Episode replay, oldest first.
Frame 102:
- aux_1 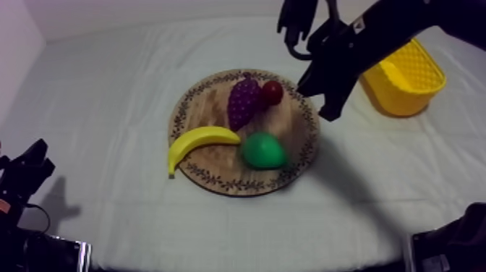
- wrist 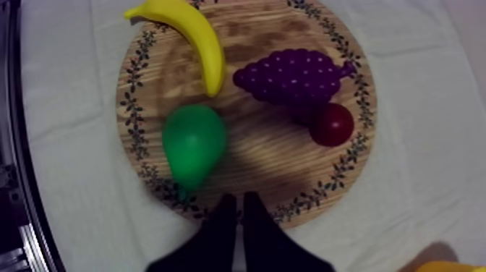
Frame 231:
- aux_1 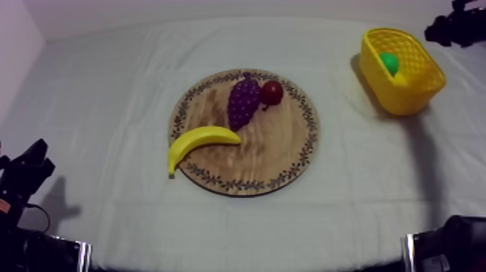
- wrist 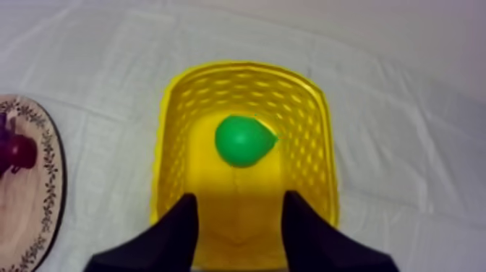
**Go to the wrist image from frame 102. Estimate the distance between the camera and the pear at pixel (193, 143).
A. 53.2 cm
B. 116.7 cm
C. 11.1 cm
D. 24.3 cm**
D. 24.3 cm

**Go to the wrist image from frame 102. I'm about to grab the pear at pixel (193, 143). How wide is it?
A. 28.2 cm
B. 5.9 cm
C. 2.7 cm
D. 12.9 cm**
B. 5.9 cm

